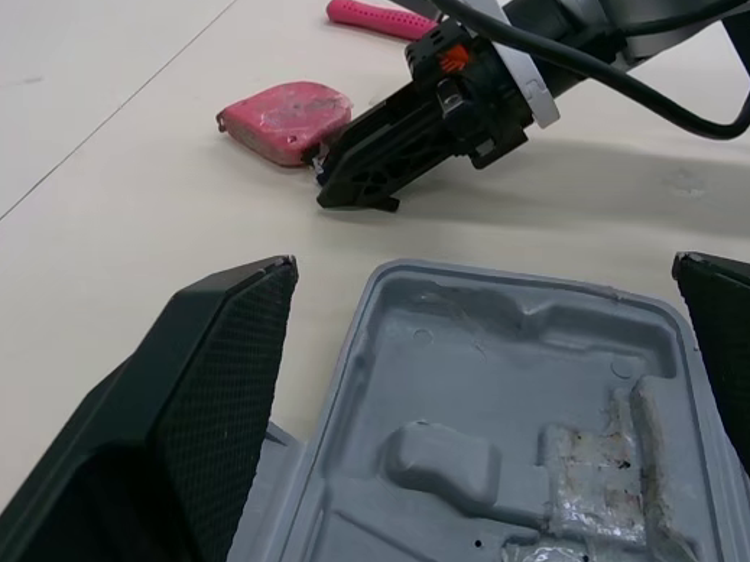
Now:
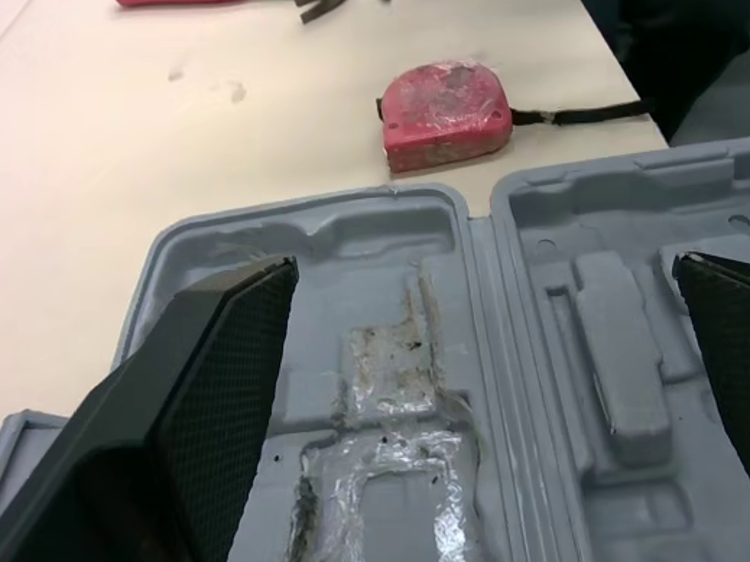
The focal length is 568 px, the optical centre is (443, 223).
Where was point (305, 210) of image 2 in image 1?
[524, 286]
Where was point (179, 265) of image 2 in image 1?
[386, 301]
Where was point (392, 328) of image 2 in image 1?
[599, 437]
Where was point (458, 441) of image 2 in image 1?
out of view
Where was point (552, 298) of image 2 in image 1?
out of view
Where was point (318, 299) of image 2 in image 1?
[519, 380]
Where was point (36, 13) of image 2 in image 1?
[248, 4]
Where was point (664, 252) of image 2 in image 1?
out of view
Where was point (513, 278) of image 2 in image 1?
hidden
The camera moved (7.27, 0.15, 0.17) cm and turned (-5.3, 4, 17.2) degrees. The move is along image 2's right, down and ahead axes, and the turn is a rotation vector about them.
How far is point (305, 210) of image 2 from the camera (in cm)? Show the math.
Match in image 1: (524, 286)
Lens distortion: small
With the camera's turn undone = (524, 286) rotated by (5.3, -4, -17.2) degrees = (491, 213)
Shift in x = 491 − 305 = 186 px
Pixels from centre = 491 − 443 = 48 px
Depth = (focal length × move right − pixels from centre × move ahead) / shift = (568 × 7.27 − 48 × 0.17) / 186 = (4129.36 − 8.16) / 186 = 4121.2 / 186 = 22.2 cm
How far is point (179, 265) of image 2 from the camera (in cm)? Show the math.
Match in image 1: (386, 301)
Lens distortion: small
With the camera's turn undone = (386, 301) rotated by (5.3, -4, -17.2) degrees = (365, 268)
Shift in x = 365 − 179 = 186 px
Pixels from centre = 365 − 443 = -78 px
Depth = (focal length × move right − pixels from centre × move ahead) / shift = (568 × 7.27 − (-78) × 0.17) / 186 = (4129.36 − (-13.26)) / 186 = 4142.62 / 186 = 22.3 cm
